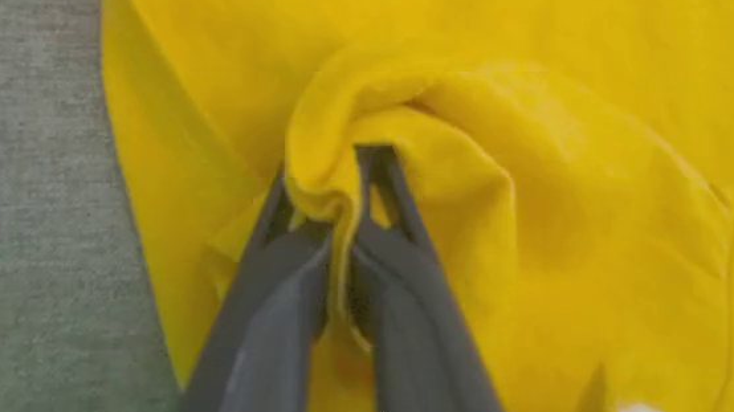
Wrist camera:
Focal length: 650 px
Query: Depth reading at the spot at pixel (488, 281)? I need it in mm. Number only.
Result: 114
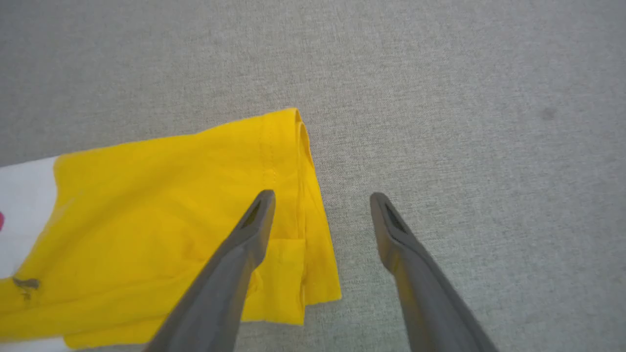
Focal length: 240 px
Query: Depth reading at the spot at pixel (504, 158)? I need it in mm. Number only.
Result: 138
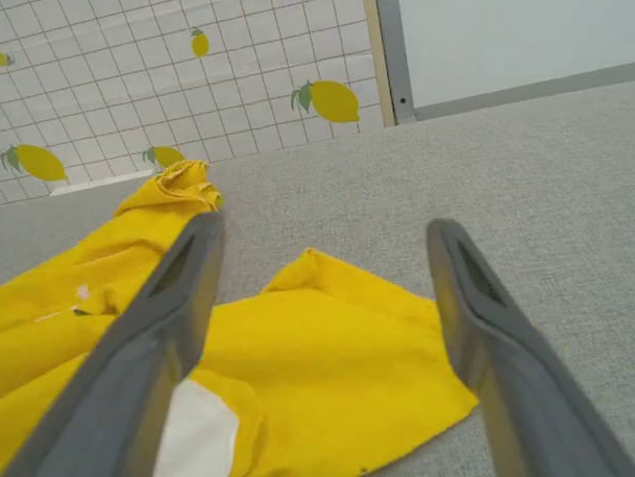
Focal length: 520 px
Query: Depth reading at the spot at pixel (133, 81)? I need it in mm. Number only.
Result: 862
